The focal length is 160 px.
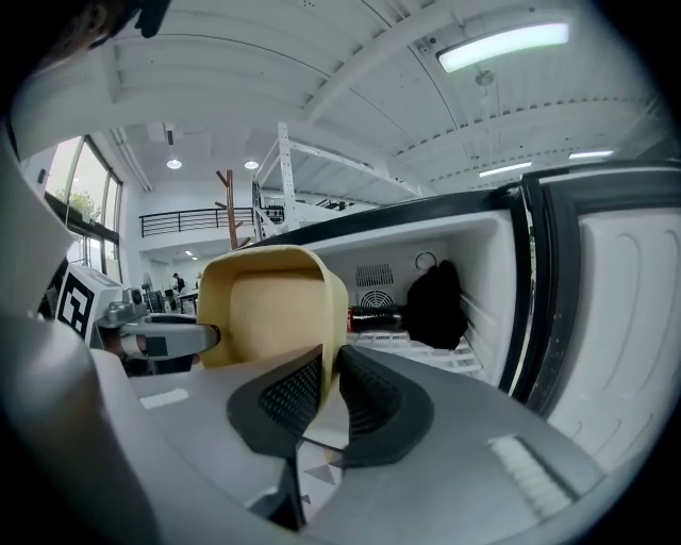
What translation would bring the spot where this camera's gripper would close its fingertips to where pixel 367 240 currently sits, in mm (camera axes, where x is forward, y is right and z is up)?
(65, 38, 82)

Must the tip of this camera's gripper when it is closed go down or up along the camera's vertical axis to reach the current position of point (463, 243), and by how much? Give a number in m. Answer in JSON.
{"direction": "up", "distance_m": 0.090}

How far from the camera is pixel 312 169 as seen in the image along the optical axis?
1.056 meters

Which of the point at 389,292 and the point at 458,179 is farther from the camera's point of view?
the point at 458,179

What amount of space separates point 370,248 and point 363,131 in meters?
2.467

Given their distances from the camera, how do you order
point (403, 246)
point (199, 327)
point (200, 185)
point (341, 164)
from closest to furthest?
point (199, 327)
point (403, 246)
point (341, 164)
point (200, 185)

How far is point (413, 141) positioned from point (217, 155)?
4.698m

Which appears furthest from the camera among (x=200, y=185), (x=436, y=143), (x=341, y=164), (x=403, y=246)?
(x=200, y=185)

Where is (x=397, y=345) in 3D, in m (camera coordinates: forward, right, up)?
(0.272, 0.109, -0.148)

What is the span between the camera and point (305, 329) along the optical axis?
12.6cm

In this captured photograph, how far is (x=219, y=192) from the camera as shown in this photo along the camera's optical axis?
4.731 meters

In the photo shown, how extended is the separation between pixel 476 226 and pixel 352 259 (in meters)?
0.279

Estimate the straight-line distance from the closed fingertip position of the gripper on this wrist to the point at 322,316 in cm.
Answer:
2.2

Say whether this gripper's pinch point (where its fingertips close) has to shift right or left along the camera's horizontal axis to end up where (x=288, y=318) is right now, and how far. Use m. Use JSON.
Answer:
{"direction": "left", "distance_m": 0.036}

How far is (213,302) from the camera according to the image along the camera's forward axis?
153 mm

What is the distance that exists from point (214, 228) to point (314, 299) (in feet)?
22.072

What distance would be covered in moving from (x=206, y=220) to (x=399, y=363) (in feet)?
22.794

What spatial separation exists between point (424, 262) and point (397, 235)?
0.208m

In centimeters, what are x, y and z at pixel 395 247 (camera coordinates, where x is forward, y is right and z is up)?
(34.7, 12.7, 4.3)

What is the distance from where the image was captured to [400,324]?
297 millimetres

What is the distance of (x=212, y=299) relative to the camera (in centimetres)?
15.2

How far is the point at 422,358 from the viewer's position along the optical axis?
0.220 metres

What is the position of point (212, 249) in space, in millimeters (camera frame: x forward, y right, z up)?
(4986, -4656, 618)

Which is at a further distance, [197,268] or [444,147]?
[197,268]

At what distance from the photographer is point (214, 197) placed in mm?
4663

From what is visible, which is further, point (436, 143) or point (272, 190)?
point (436, 143)

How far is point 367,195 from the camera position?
180.9 centimetres
